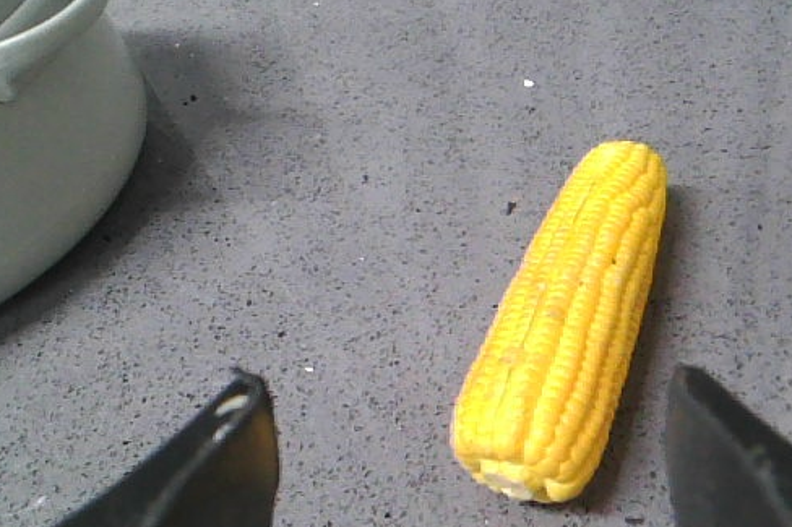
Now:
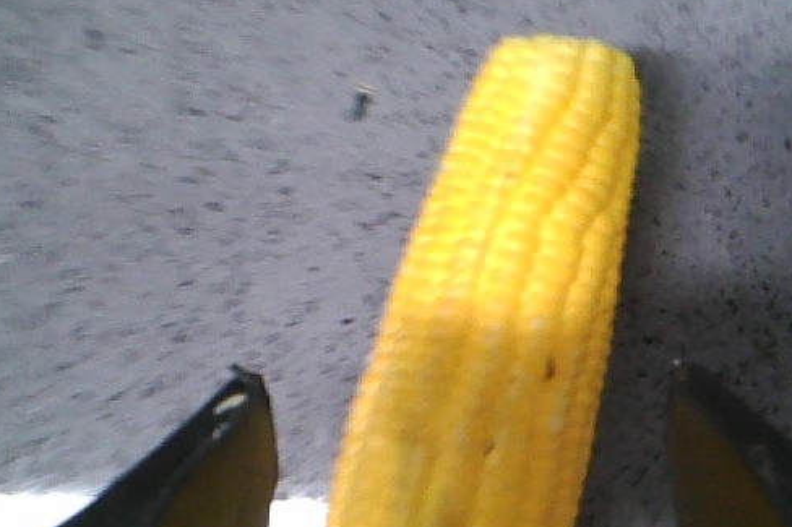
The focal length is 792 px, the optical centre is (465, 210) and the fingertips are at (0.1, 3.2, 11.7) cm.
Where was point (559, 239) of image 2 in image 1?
[620, 208]
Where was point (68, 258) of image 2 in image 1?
[336, 273]
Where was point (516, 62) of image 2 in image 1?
[599, 149]
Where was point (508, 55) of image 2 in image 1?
[595, 149]
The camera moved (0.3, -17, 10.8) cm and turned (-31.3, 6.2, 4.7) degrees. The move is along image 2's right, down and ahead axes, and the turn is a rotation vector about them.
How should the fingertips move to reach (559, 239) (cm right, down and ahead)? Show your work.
Same point in image 1: (620, 208)
Lens distortion: small
Corrected for the turn = (620, 208) rotated by (31.3, -6.2, -4.7) degrees = (529, -282)
Parallax in y = -282 - 239 = -521 px
Pixels from centre = -282 - 210 = -492 px
Depth = (focal length · move down - pixels from centre · move ahead) / parallax = (792 · (-17) - (-492) · 10.8) / (-521) = (-13464 - (-5313.6)) / (-521) = -8150.4 / (-521) = 15.6 cm
Right of the camera = (x - centre x) · depth / focal length = (559 - 465) · 15.6 / 792 = 1.9 cm
Down from the camera = (y - centre y) · depth / focal length = (239 - 210) · 15.6 / 792 = 0.6 cm
From the fingertips = (right, down, depth) - fingertips = (1.9, 0.6, 15.6) - (0.1, 3.2, 11.7) = (1.8, -2.6, 3.9) cm
If I closed now, would that point be between the fingertips? no
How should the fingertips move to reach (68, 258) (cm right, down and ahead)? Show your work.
Same point in image 1: (336, 273)
Lens distortion: small
Corrected for the turn = (336, 273) rotated by (31.3, -6.2, -4.7) degrees = (211, -177)
Parallax in y = -177 - 258 = -435 px
Pixels from centre = -177 - 210 = -387 px
Depth = (focal length · move down - pixels from centre · move ahead) / parallax = (792 · (-17) - (-387) · 10.8) / (-435) = (-13464 - (-4179.6)) / (-435) = -9284.4 / (-435) = 21.3 cm
Right of the camera = (x - centre x) · depth / focal length = (68 - 465) · 21.3 / 792 = -10.7 cm
Down from the camera = (y - centre y) · depth / focal length = (258 - 210) · 21.3 / 792 = 1.3 cm
From the fingertips = (right, down, depth) - fingertips = (-10.7, 1.3, 21.3) - (0.1, 3.2, 11.7) = (-10.8, -1.9, 9.6) cm
If I closed now, would that point be between the fingertips? no
